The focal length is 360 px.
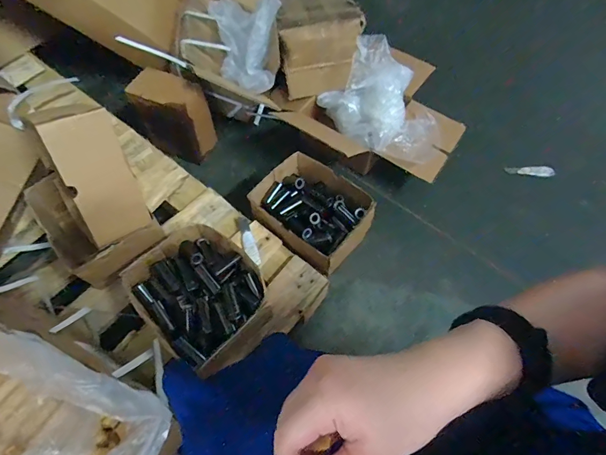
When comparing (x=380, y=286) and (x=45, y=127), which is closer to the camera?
(x=45, y=127)

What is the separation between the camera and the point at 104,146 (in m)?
0.523

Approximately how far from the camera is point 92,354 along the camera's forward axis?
48.5 cm

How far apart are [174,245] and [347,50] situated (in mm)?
629

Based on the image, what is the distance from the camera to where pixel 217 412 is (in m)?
0.473

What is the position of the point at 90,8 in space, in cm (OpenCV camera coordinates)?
(-47.4, -49.0, 80.5)

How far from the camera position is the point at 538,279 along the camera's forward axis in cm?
74.3

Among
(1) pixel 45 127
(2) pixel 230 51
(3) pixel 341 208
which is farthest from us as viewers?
(2) pixel 230 51

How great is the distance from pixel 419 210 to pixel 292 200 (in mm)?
327

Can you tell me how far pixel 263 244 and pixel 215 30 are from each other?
21.23 inches

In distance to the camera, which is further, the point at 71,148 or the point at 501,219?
the point at 501,219

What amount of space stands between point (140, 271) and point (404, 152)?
23.05 inches

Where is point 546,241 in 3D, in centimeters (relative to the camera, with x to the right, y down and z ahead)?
(47.5, 2.8, 70.1)

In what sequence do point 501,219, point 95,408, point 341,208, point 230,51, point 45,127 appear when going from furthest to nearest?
point 230,51, point 501,219, point 341,208, point 45,127, point 95,408

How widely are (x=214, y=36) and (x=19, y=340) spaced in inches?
29.25

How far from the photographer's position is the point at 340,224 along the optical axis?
2.211 feet

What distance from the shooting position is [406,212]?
34.32 inches

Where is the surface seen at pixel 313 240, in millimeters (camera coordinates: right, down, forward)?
(20, 23, 663)

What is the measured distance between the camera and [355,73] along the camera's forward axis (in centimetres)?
78.9

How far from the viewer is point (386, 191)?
0.870m

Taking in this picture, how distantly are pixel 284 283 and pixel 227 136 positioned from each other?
45.9 cm

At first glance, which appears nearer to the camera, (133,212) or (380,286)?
(133,212)

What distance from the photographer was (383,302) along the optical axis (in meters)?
0.751
